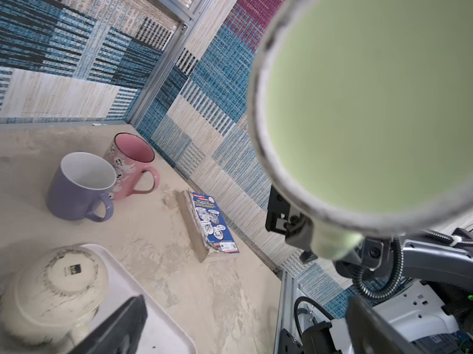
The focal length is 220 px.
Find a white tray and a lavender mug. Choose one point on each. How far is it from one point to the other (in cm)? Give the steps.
White tray: pixel (164, 335), depth ≈ 35.2 cm
Lavender mug: pixel (77, 194), depth ≈ 35.3 cm
Gap in the image plane ≈ 25.7 cm
Depth gap = 35.3 - 35.2 = 0.1 cm
Total distance = √(gap in the image plane² + depth gap²) = √(25.7² + 0.1²) = 25.7 cm
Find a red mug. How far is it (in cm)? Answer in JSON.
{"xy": [129, 155], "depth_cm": 48.4}
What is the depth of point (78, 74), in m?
0.51
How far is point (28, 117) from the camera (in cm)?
46.6
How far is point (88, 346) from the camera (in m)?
0.06
